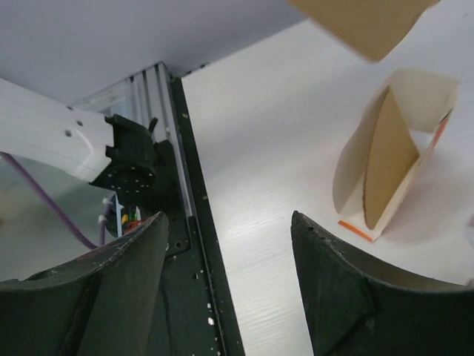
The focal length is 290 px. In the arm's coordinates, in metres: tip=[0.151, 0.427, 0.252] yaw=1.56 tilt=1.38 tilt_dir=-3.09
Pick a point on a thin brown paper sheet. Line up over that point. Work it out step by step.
Thin brown paper sheet: at (371, 26)
Where the gripper would land: (289, 287)
Offset right in the image: about 0.085 m
Offset up in the image: about 0.087 m
Image right, in the arm's axes = (cos(yaw), sin(yaw)) = (cos(1.56), sin(1.56)) = (0.011, 1.000)
Image up, in the arm's axes = (-sin(yaw), cos(yaw)) = (-1.000, 0.011)
Move = offset right * image right + offset up * image up = 0.085 * (0.011, 1.000) + 0.087 * (-1.000, 0.011) = (-0.086, 0.086) m
Target = tip + move = (0.151, 0.427) + (-0.086, 0.086) = (0.065, 0.513) m
Length of the move = sqrt((-0.086)^2 + 0.086^2) = 0.122 m
Already lined up (within 0.02 m)? 0.122 >= 0.02, so no
